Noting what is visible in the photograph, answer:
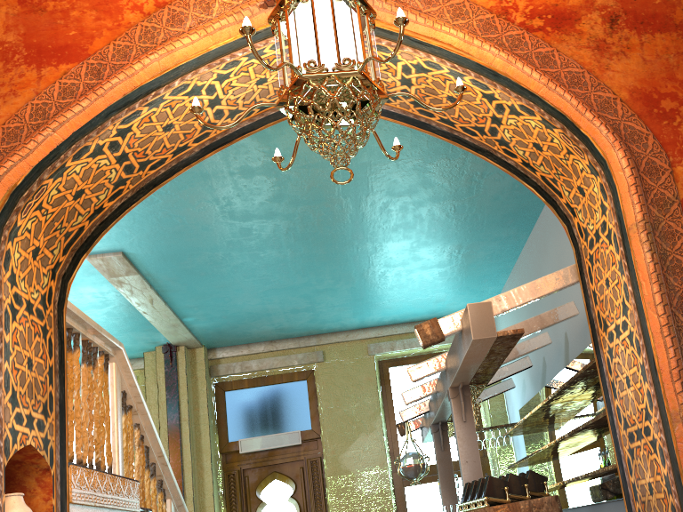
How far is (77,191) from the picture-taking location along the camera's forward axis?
204 inches

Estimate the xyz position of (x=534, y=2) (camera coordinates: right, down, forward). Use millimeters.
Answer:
(1233, -1659, 4953)

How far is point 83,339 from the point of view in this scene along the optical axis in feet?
20.2

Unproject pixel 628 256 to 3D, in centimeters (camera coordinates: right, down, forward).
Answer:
(174, -1, 443)

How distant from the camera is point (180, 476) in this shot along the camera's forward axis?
10986mm

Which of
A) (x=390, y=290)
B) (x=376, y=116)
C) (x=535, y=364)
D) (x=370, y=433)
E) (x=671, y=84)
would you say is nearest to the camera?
(x=376, y=116)

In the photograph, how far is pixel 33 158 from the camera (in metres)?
4.63

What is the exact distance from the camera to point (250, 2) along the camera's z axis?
4872 mm

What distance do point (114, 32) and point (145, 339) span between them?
697cm

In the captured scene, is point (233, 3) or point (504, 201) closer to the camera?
point (233, 3)

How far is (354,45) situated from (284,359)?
881 centimetres

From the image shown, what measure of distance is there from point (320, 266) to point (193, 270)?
1.43 m

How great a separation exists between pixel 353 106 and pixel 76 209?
7.73 ft

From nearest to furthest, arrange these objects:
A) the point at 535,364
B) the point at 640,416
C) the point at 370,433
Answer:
1. the point at 640,416
2. the point at 535,364
3. the point at 370,433

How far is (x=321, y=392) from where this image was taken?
39.1 feet

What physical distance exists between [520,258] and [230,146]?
4.62 metres

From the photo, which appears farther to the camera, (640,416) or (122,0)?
(122,0)

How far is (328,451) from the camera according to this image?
11592mm

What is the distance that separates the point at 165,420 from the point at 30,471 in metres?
6.56

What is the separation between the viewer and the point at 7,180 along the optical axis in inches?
180

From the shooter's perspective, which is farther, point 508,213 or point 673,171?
point 508,213

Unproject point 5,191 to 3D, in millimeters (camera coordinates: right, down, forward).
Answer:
(-1791, -333, 4597)

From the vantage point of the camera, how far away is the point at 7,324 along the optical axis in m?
4.62
